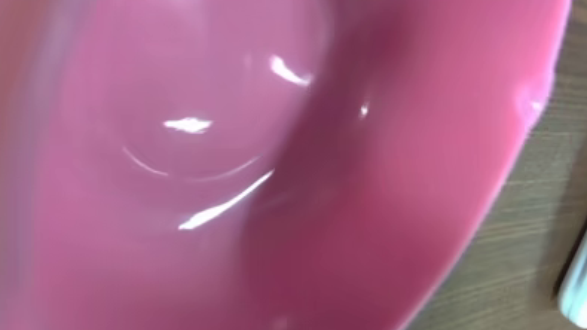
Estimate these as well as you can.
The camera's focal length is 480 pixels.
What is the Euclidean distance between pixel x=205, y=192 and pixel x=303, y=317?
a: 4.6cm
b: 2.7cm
b
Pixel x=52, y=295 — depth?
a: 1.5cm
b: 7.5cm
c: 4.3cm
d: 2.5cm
b
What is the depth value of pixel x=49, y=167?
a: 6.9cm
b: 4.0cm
a
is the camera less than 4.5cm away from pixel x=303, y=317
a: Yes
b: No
b
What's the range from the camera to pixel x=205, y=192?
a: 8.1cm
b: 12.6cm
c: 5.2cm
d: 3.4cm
a
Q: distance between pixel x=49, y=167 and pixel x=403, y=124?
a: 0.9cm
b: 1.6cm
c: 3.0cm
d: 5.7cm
d
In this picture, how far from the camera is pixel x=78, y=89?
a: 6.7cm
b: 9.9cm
a
